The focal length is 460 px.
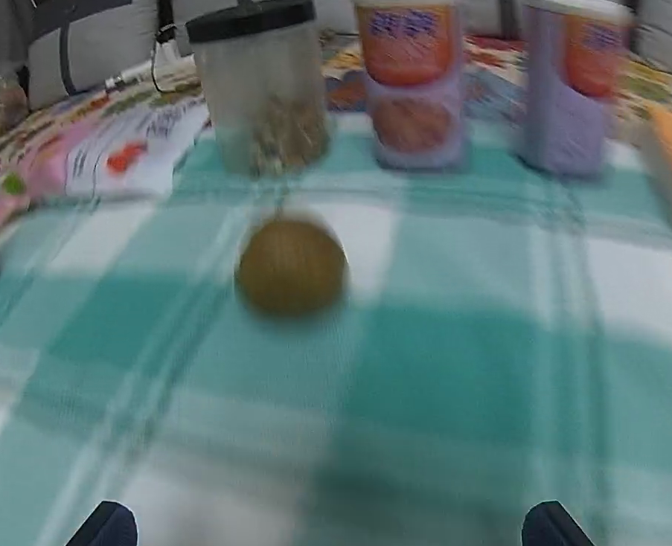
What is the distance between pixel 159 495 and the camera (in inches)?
5.73

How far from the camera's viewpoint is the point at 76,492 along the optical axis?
14.9cm

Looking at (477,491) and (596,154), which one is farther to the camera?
(596,154)

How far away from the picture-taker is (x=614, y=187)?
25.8cm

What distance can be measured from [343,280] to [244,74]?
0.16 m

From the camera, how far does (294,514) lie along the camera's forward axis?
0.444 ft

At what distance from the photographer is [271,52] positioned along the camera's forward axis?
10.20 inches

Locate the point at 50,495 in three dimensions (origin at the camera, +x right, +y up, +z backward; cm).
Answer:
(-12.2, -8.7, -14.9)

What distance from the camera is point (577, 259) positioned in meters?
0.21

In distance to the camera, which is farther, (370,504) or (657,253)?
(657,253)

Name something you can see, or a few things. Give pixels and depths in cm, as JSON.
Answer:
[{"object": "cloth", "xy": [469, 383], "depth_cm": 16.5}]

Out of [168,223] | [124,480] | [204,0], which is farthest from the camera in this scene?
[204,0]

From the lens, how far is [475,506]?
128 mm

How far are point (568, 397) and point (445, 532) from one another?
0.07m

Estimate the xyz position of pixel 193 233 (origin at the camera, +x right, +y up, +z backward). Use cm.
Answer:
(-8.6, 2.7, -27.2)

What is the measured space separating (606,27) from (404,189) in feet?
0.53

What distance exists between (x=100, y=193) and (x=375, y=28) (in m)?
0.24

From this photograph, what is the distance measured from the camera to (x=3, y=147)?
3.342 feet
